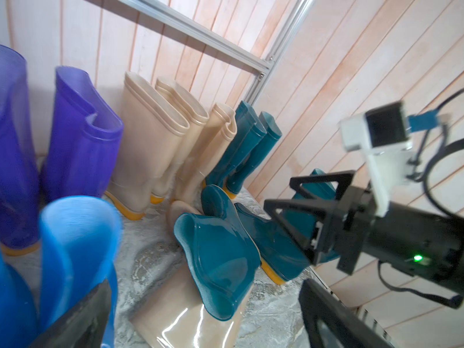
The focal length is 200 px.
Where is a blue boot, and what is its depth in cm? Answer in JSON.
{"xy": [234, 181], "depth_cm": 64.6}
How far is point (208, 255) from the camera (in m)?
0.315
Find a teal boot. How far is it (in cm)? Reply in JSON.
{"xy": [251, 131], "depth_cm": 48.6}
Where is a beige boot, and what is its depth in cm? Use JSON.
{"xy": [157, 127], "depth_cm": 32.7}
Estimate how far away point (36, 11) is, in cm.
34.8
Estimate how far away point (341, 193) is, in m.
0.247
